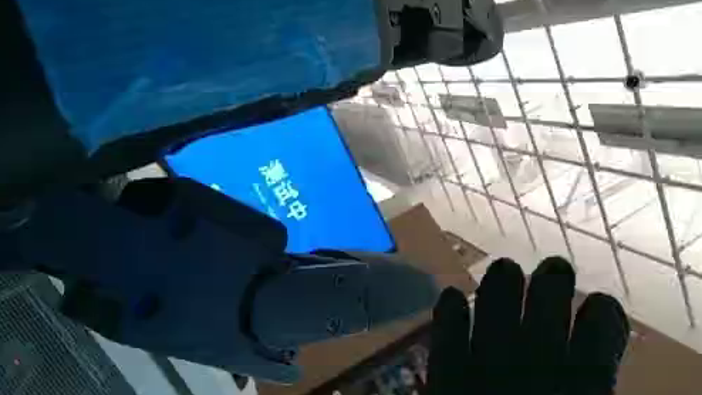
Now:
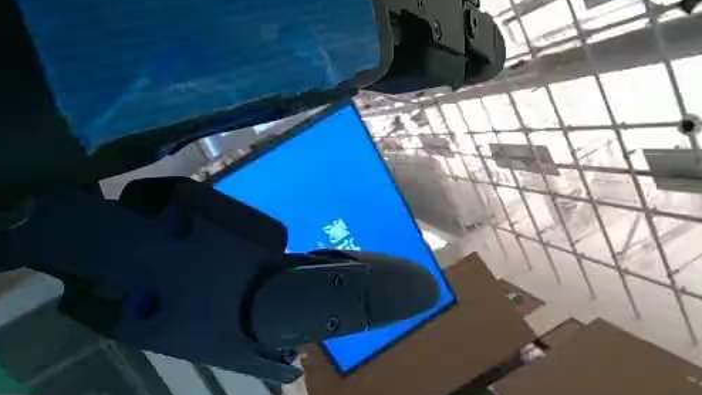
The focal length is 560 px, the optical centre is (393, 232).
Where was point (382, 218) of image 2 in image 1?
[322, 160]
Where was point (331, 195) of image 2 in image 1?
[268, 134]
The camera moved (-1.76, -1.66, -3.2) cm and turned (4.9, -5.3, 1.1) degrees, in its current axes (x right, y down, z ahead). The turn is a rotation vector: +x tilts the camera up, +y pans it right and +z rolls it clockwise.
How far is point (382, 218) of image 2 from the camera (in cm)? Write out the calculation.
Same point in image 1: (322, 160)
Lens distortion: small
Without the rotation = (322, 160) rotated by (-4.9, 5.3, -1.1) degrees = (374, 210)
Disparity in x = 374 - 382 = -8 px, too small to triangulate
Depth ≈ 121.0 cm
